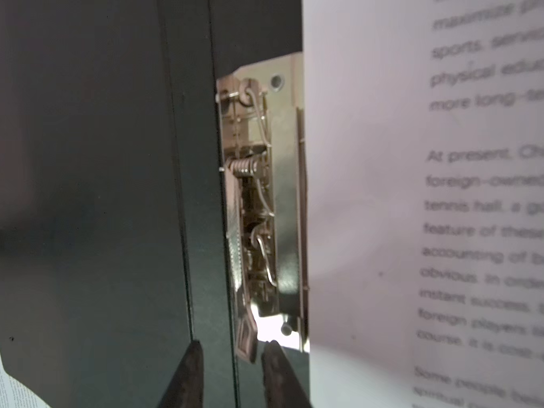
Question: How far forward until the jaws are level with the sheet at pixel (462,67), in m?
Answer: 0.012 meters

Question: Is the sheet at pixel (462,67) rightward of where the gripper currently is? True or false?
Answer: True

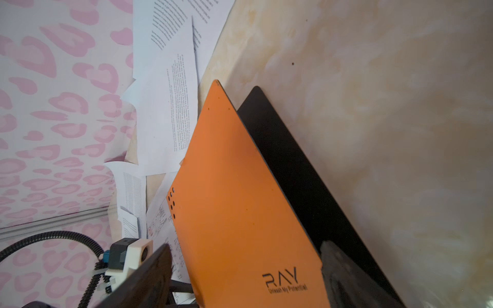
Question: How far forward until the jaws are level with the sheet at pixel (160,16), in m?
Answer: 0.328 meters

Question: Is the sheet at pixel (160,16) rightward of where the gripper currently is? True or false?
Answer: False

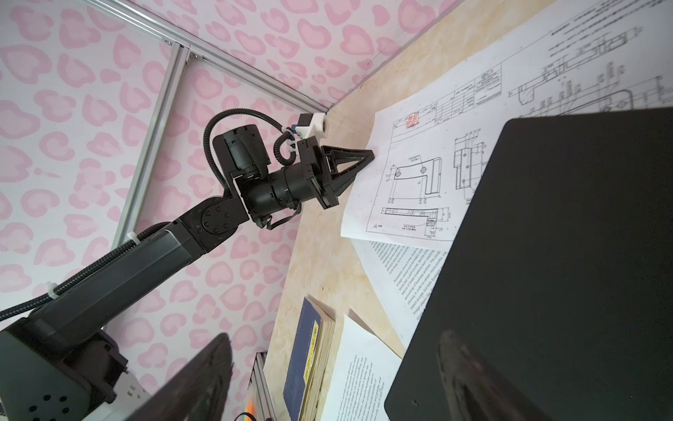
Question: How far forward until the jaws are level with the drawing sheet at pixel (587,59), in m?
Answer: 0.143 meters

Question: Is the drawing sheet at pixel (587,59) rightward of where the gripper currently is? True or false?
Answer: True

